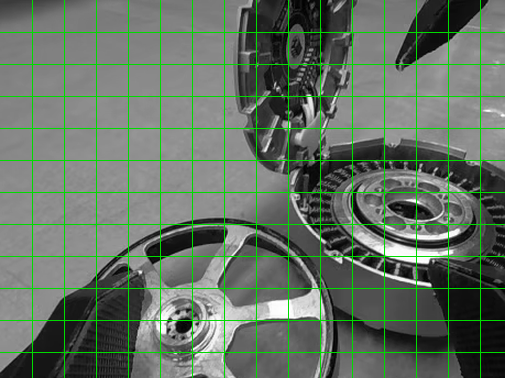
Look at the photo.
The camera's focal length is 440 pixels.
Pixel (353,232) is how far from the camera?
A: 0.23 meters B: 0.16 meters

B

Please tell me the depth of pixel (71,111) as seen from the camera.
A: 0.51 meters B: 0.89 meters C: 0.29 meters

C

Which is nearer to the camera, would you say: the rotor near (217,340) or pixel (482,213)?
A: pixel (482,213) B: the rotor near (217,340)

B

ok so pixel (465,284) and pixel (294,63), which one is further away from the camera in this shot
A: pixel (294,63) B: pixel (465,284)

A

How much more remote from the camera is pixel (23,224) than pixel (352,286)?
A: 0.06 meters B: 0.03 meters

A

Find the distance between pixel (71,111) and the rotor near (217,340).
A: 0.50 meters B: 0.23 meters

B

